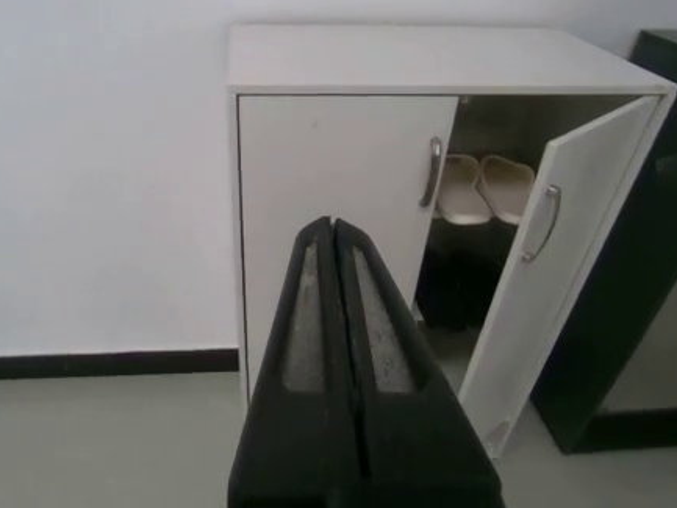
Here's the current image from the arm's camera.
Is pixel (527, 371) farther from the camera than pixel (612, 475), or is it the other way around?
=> pixel (612, 475)
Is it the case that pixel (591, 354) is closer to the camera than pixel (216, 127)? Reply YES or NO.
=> NO.
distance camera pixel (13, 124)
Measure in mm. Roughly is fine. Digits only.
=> 798
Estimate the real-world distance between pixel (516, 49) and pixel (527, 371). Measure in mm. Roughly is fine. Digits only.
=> 519
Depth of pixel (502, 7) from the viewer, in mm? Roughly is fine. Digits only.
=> 834
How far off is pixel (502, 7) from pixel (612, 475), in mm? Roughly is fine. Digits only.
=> 988
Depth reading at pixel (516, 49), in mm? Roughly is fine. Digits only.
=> 736
